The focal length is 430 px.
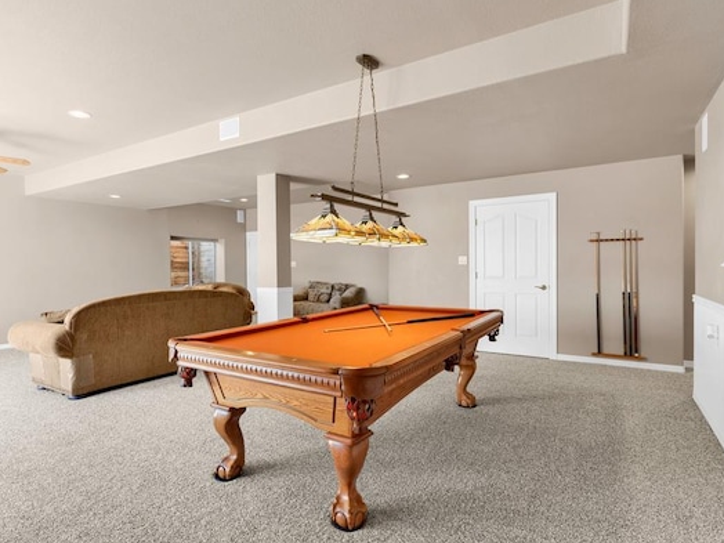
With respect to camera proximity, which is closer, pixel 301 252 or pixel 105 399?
pixel 105 399

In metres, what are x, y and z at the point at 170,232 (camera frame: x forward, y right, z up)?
(8.53, -3.90, 0.79)

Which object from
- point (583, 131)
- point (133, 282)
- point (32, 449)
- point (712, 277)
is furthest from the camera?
point (133, 282)

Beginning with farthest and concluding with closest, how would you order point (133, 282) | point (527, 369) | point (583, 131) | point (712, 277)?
point (133, 282) > point (527, 369) > point (583, 131) > point (712, 277)

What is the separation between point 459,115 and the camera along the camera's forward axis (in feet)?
10.8

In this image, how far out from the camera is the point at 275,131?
12.0ft

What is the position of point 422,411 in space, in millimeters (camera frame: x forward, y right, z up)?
(3360, 451, -1068)

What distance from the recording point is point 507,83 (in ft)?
9.07

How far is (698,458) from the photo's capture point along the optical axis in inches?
104

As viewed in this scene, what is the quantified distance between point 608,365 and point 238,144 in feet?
15.1

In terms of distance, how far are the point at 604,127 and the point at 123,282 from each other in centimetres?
759

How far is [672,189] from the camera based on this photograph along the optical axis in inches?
190

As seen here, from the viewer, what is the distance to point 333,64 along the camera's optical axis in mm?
2940

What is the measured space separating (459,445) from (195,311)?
118 inches

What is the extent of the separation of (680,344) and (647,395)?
1.36 meters

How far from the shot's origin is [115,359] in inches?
151

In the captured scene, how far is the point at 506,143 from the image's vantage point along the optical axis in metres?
4.10

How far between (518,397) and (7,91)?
4.83 meters

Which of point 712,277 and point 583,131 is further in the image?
point 583,131

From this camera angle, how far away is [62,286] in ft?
22.1

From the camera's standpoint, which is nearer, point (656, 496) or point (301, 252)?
point (656, 496)

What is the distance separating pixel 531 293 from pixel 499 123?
2.68 metres

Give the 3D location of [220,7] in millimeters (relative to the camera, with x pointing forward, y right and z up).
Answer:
(2263, -761, 1411)
